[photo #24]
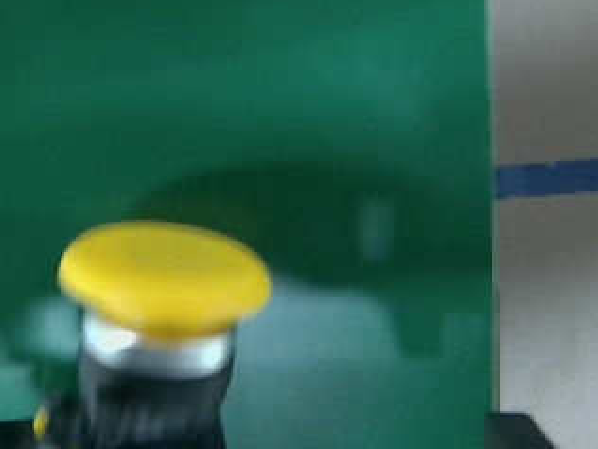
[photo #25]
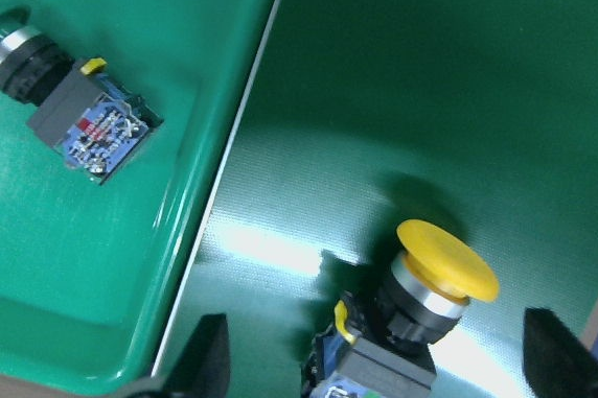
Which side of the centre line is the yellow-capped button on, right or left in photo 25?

Right.

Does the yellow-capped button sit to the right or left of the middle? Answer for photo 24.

Left.

